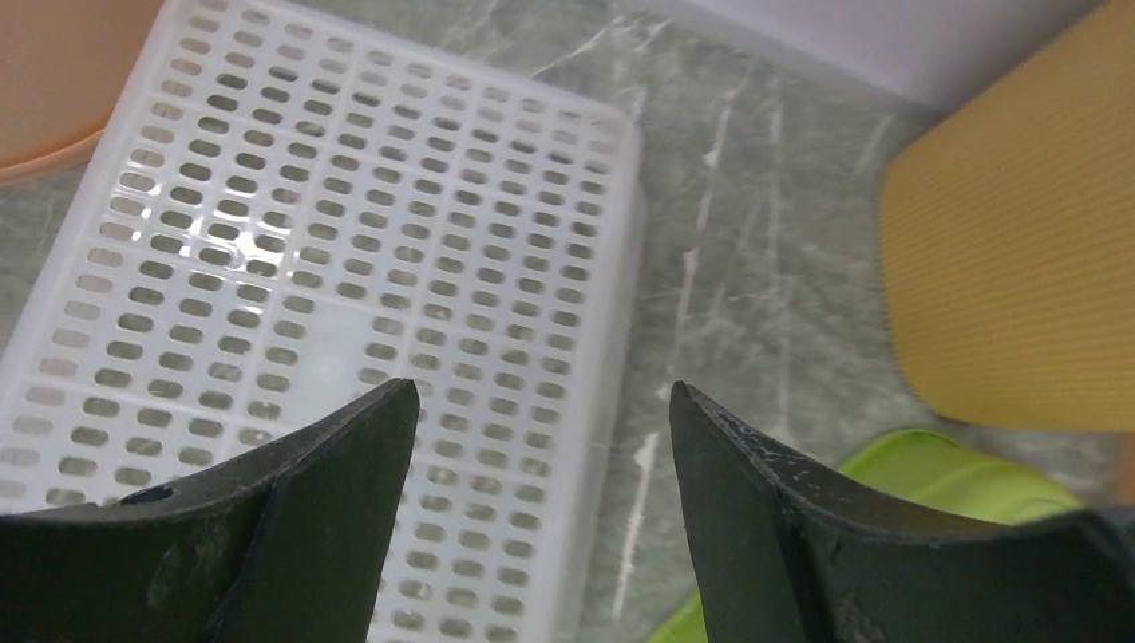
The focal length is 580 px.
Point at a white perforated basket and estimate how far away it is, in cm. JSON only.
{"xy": [356, 220], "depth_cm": 21.7}
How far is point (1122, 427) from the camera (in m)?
0.29
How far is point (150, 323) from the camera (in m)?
0.20
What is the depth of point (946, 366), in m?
0.34
